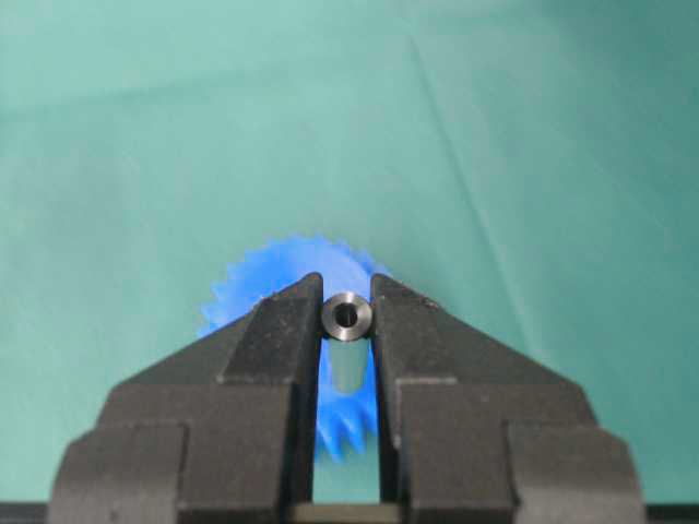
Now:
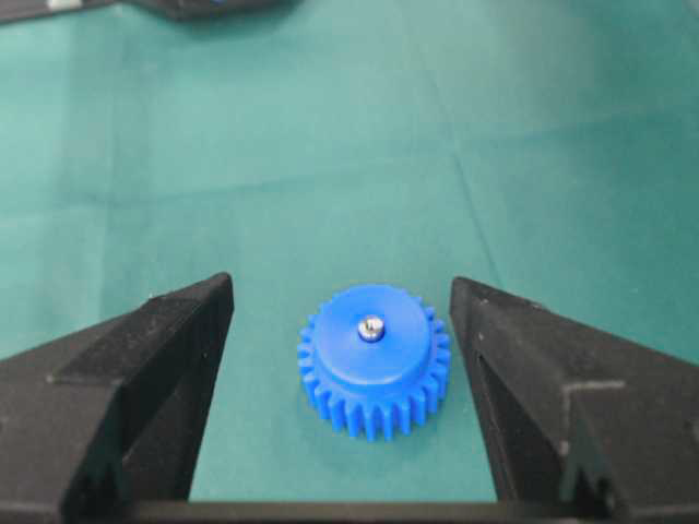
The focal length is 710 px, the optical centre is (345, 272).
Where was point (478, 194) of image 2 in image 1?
[446, 96]
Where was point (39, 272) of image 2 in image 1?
out of view
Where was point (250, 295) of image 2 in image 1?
[143, 253]
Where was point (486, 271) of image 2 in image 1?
[460, 205]
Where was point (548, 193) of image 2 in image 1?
[538, 91]
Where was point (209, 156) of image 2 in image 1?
[80, 56]
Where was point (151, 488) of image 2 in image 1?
on the gripper
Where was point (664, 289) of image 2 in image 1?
[694, 221]
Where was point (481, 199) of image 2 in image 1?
[449, 102]
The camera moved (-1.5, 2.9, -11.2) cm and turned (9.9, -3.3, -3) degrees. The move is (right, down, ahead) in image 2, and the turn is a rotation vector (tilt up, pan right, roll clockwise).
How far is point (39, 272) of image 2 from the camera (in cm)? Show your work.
In image 1: out of view, so can't triangulate
Estimated depth ≈ 45.1 cm
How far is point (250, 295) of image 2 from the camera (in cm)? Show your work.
In image 1: (143, 253)
Lens distortion: small
Corrected for the turn = (143, 253) rotated by (-9.9, 3.3, 3) degrees = (183, 366)
Shift in y = 366 − 295 = 71 px
Pixels from centre = 366 − 272 = 94 px
Depth = (focal length × move down − pixels from centre × move ahead) / shift = (710 × 2.9 − 94 × (-11.2)) / 71 = (2059 − (-1052.8)) / 71 = 3111.8 / 71 = 43.8 cm
